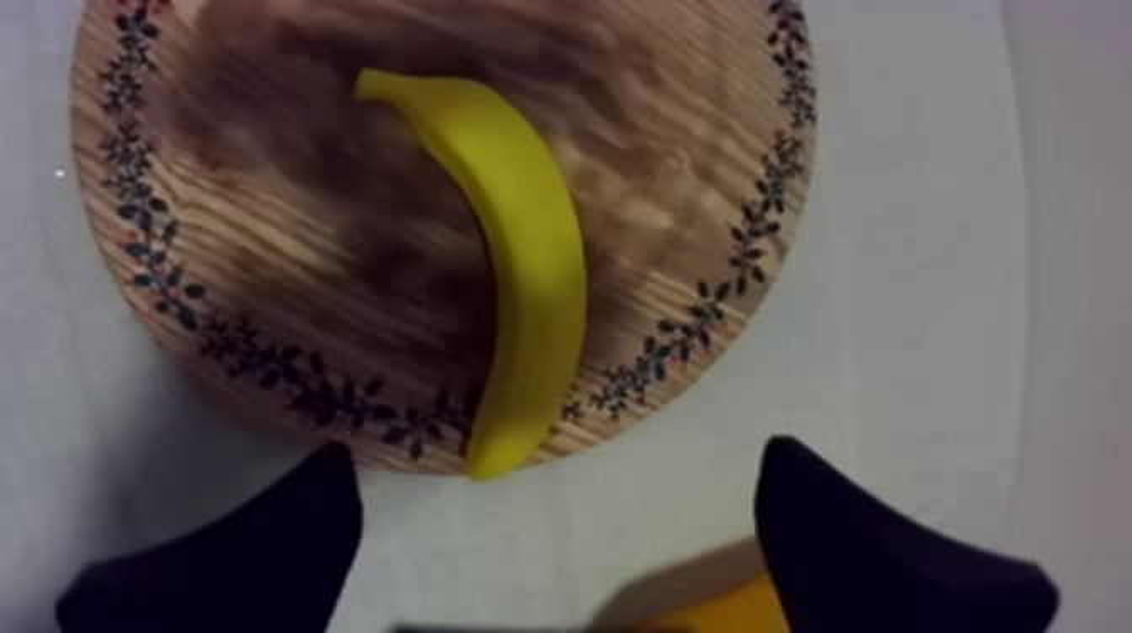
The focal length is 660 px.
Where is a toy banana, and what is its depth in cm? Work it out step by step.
Location: (531, 287)
Edges: (443, 78), (548, 435)
Size in pixels = √((548 - 443)² + (435 - 78)²) = 372 px
True size ≈ 12.5 cm
Depth = focal length · true size / size in pixels = 660 · 12.5 / 372 = 22.2 cm
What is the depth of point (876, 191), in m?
0.31
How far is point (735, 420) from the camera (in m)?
0.29
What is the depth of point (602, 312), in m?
0.25
